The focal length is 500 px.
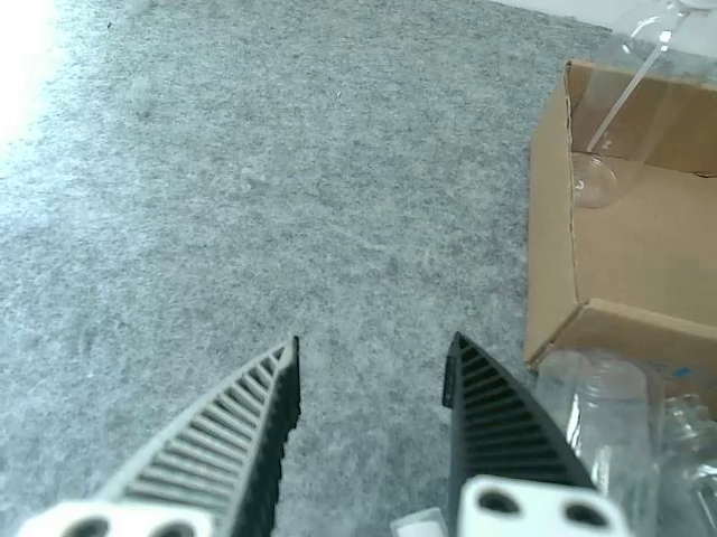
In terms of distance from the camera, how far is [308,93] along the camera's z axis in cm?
29.8

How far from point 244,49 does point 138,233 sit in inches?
5.68

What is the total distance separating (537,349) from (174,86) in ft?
0.82

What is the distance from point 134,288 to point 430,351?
137mm

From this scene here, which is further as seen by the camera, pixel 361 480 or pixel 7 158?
pixel 7 158

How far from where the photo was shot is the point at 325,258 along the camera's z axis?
0.24m

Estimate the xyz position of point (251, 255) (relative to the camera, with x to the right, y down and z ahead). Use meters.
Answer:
(-0.051, -0.008, 0.244)

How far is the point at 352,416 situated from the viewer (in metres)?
0.21

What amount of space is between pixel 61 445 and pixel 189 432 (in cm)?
13.4

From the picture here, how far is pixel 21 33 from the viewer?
13.10 inches

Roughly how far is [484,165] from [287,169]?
0.11 m

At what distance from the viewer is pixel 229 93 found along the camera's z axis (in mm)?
299

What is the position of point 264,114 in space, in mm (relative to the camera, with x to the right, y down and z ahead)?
(-53, -90, 289)

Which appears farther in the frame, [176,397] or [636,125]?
[636,125]

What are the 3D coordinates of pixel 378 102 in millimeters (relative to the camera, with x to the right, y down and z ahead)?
(12, -100, 298)

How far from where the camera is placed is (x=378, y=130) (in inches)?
11.23

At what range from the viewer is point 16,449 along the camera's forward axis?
0.627ft

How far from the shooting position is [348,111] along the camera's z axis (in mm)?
292

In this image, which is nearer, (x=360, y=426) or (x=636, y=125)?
(x=360, y=426)

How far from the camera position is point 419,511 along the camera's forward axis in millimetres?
188

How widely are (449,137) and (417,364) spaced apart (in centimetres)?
14.0
